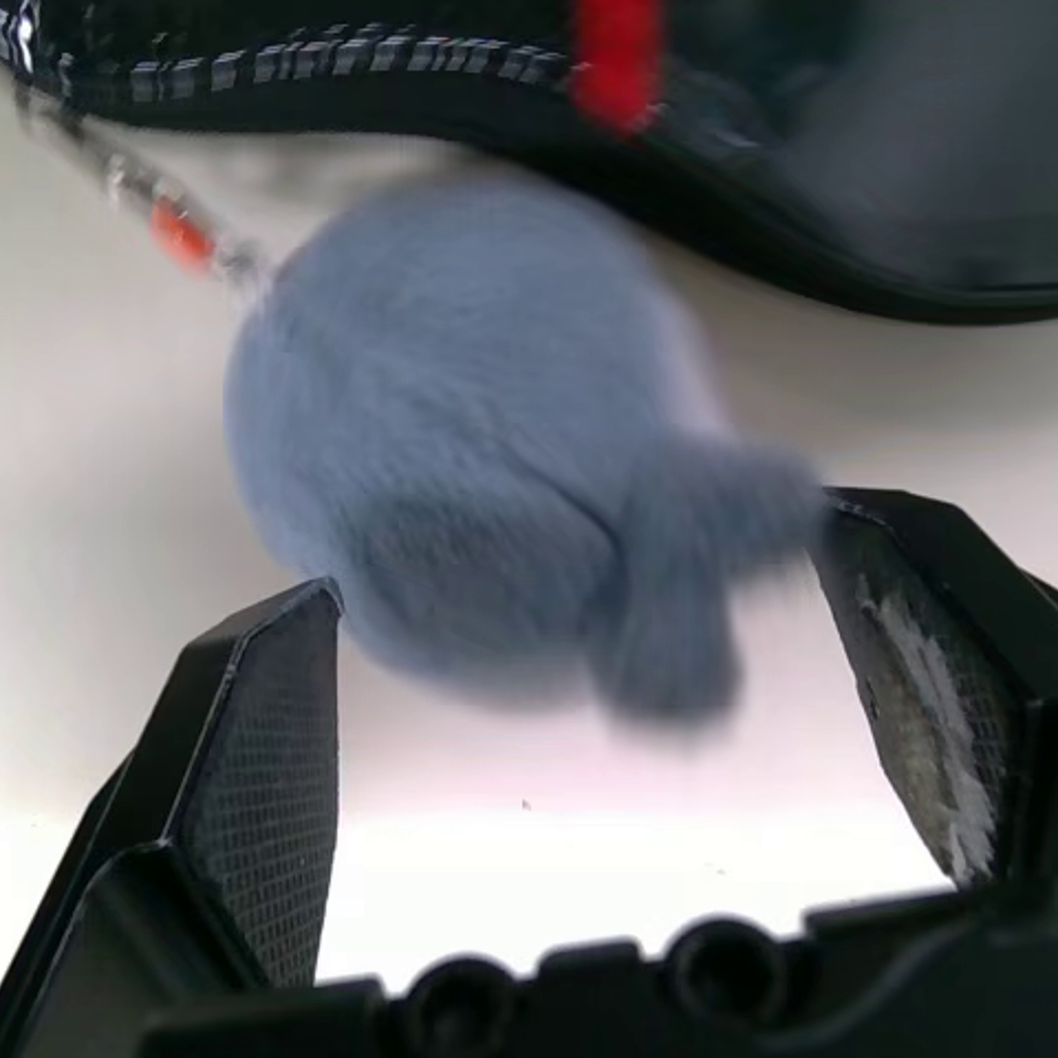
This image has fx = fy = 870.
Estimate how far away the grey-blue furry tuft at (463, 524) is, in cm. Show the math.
True size: about 5.2 cm
Opposite edges: (350, 630), (664, 340)
Size in pixels = sqrt((664 - 350)^2 + (630 - 340)^2) = 427 px
Depth = focal length * true size / size in pixels = 870 * 5.2 / 427 = 10.6 cm
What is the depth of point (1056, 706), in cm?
6.1
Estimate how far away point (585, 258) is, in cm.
10.6
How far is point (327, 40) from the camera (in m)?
0.132
